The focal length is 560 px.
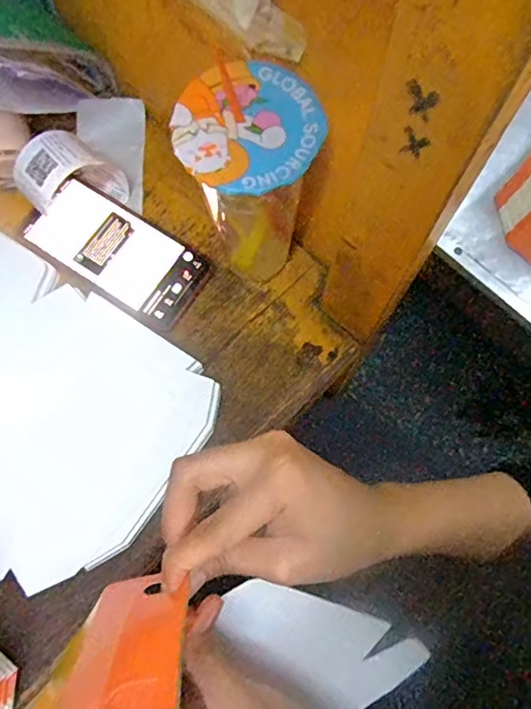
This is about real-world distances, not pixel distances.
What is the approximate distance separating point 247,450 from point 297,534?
4.7cm

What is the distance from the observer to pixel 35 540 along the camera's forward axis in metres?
0.420

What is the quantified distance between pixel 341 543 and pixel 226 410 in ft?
0.670

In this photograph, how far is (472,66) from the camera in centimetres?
20.6

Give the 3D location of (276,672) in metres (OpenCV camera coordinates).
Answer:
(0.006, 0.182, 0.320)

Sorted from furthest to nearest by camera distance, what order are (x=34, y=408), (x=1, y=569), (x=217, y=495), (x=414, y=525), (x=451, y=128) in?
1. (x=34, y=408)
2. (x=1, y=569)
3. (x=414, y=525)
4. (x=217, y=495)
5. (x=451, y=128)

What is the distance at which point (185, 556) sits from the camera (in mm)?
259

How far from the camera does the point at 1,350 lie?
47.0 centimetres

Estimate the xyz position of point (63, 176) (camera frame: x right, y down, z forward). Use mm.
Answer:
(-168, -148, 464)

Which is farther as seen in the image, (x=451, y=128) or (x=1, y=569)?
(x=1, y=569)

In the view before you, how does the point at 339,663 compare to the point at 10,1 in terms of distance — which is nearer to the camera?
the point at 339,663

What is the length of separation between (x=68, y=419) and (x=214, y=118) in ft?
0.873

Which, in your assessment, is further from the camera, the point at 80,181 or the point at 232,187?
the point at 80,181

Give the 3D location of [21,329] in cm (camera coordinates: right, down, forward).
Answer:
(-20.7, -2.1, 47.3)

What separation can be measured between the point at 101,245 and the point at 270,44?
0.237 m

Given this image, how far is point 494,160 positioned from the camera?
0.545 metres

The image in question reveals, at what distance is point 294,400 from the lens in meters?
0.466

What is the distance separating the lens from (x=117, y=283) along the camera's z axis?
0.482 m

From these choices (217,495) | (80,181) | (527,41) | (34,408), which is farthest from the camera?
(80,181)

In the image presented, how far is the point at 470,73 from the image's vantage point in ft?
0.684

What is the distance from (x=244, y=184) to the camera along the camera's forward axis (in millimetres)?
319

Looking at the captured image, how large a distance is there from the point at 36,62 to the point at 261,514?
400mm

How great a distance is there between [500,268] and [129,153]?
1.186ft
